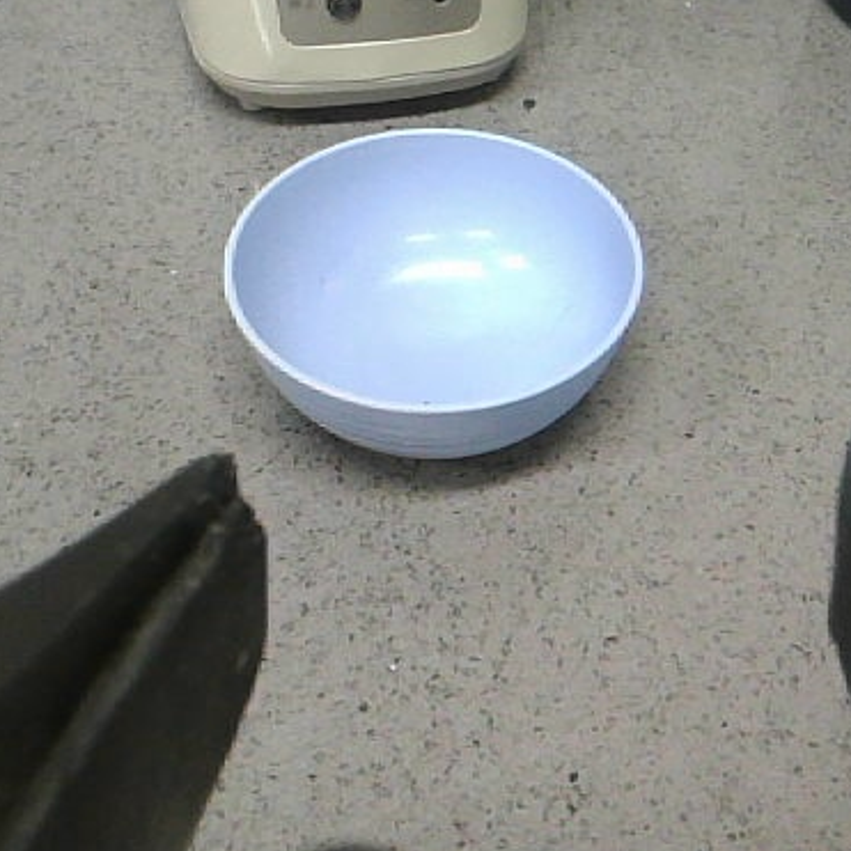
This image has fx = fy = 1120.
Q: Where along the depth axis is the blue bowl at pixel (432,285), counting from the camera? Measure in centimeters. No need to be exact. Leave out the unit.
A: 41
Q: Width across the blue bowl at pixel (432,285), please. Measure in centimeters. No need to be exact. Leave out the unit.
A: 13
